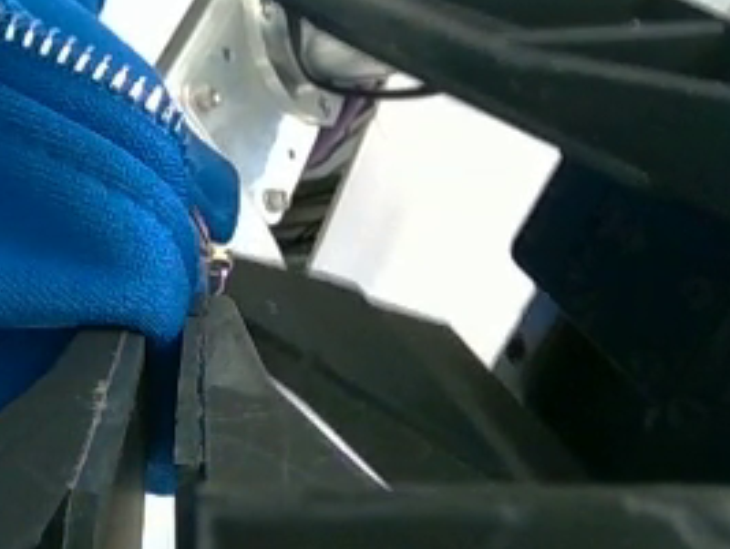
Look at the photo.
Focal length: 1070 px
1. What distance separates the point at (x=132, y=25) from the camera?
0.409 m
2. Which has more distance from the camera: the point at (x=149, y=94) or the point at (x=422, y=20)?
the point at (x=422, y=20)
3. Which is further off, the point at (x=282, y=233) or the point at (x=436, y=238)?
the point at (x=436, y=238)
